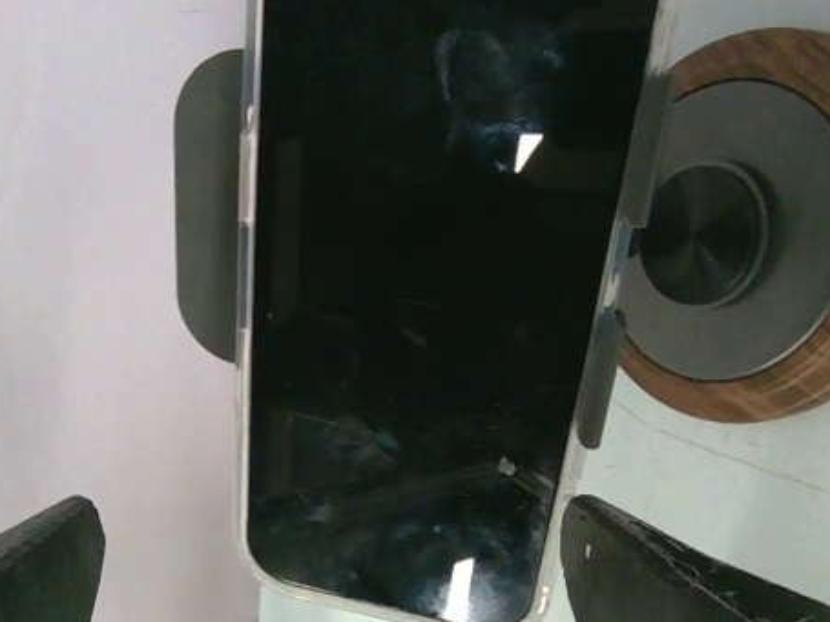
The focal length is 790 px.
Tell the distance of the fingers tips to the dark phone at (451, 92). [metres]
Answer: 0.081 metres
